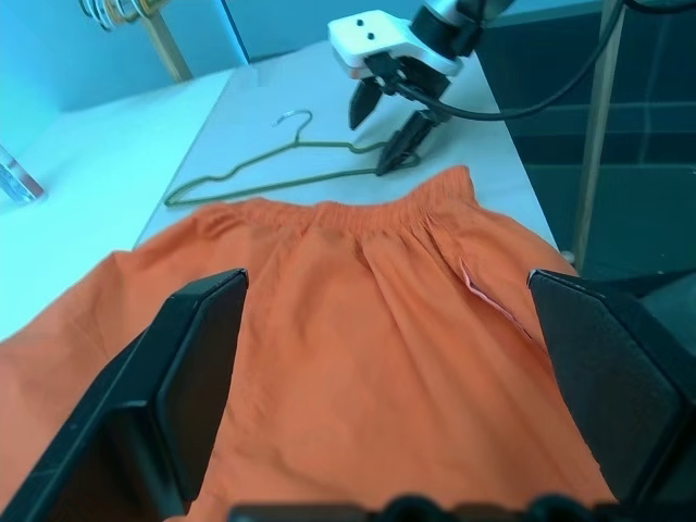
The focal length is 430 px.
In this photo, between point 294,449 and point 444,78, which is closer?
point 294,449

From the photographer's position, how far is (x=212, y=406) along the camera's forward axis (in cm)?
7.9

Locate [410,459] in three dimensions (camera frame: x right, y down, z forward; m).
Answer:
(0.032, 0.097, 0.212)

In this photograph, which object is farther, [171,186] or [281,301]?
[171,186]

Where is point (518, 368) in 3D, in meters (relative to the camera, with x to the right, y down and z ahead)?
(0.089, 0.054, 0.220)

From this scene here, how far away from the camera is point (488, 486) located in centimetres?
18.9

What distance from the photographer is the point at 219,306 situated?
0.278 feet

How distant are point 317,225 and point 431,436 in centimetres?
19.5

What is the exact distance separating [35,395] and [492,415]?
273mm

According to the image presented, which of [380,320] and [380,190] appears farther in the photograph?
[380,190]

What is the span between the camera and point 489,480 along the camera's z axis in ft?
0.625

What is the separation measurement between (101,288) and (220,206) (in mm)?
120

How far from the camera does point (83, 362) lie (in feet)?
0.970

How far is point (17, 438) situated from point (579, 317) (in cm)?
31.5

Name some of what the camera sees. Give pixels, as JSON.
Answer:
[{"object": "wire hanger", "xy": [271, 174]}]

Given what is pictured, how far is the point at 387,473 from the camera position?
0.689 feet

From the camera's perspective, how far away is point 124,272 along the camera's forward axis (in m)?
0.373

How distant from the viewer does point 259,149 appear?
20.37 inches
